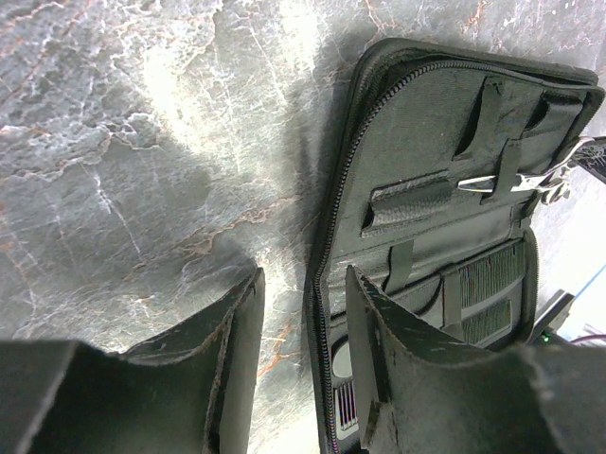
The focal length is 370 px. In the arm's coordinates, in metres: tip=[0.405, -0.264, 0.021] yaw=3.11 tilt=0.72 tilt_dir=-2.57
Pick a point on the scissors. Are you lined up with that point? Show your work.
Scissors: pixel (554, 188)
Going straight down, the gripper lands at: (287, 261)
Error right in the image ≈ 0.233 m
Error up in the image ≈ -0.021 m (measured parallel to the ground, though from here the point appears above the landing spot)
Image right, in the arm's axes = (cos(yaw), sin(yaw)) = (cos(3.11), sin(3.11)) = (-1.000, 0.032)
Image up, in the arm's axes = (-sin(yaw), cos(yaw)) = (-0.032, -1.000)
Move = error right * image right + error up * image up = 0.233 * (-1.000, 0.032) + (-0.021) * (-0.032, -1.000) = (-0.232, 0.028) m
New position = tip + move = (0.405, -0.264) + (-0.232, 0.028) = (0.173, -0.236) m
Length of the move = sqrt((-0.232)^2 + 0.028^2) = 0.234 m
Lined up (within 0.02 m)? 0.234 >= 0.02, so no
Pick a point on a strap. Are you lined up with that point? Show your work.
Strap: pixel (401, 253)
Going straight down, the gripper lands at: (287, 261)
Error right in the image ≈ 0.066 m
Error up in the image ≈ -0.018 m (measured parallel to the ground, though from here the point appears above the landing spot)
Image right, in the arm's axes = (cos(yaw), sin(yaw)) = (cos(3.11), sin(3.11)) = (-1.000, 0.032)
Image up, in the arm's axes = (-sin(yaw), cos(yaw)) = (-0.032, -1.000)
Move = error right * image right + error up * image up = 0.066 * (-1.000, 0.032) + (-0.018) * (-0.032, -1.000) = (-0.065, 0.020) m
New position = tip + move = (0.405, -0.264) + (-0.065, 0.020) = (0.340, -0.244) m
Length of the move = sqrt((-0.065)^2 + 0.020^2) = 0.068 m
Lined up (within 0.02 m)? 0.068 >= 0.02, so no
